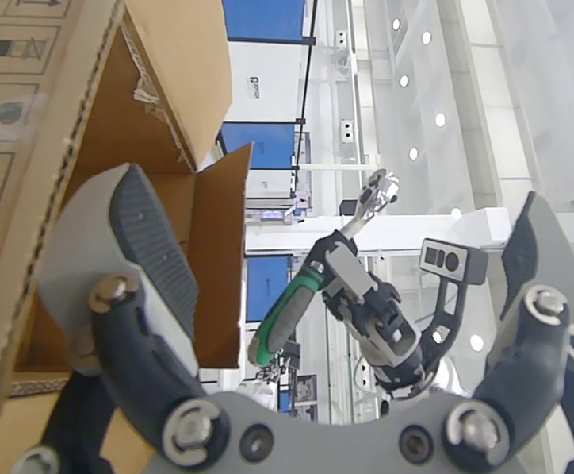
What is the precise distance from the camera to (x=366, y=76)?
22.348 feet

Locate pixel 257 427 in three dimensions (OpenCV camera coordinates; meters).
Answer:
(-0.005, 0.033, 0.072)

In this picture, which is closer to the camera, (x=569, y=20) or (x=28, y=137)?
(x=28, y=137)

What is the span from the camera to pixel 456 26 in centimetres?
510.7

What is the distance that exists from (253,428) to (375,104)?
24.517 feet

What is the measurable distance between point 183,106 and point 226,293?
0.201 metres

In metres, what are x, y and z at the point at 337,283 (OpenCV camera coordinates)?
(0.043, 0.039, 0.324)

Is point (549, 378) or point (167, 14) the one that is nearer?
point (549, 378)

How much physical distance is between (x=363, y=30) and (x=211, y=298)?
7.679 meters

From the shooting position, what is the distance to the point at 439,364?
0.360 meters

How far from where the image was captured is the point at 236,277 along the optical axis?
1.362ft

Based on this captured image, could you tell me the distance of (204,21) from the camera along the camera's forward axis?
1.191 feet

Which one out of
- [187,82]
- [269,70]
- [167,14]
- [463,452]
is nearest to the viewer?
[463,452]

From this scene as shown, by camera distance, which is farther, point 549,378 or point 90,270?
point 90,270

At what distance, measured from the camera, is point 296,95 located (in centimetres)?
369.9

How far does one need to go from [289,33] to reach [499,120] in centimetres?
317.0

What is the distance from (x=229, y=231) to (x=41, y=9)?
0.276 m

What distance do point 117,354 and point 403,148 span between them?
709.5 centimetres

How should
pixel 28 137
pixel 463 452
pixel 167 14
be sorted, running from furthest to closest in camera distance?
pixel 167 14 > pixel 28 137 > pixel 463 452

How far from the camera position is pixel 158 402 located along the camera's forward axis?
0.253ft

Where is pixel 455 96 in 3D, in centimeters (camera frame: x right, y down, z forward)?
(245.6, -203.2, 507.3)

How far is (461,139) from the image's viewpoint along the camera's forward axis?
5.086m

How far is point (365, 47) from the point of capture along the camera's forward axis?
677.8 centimetres
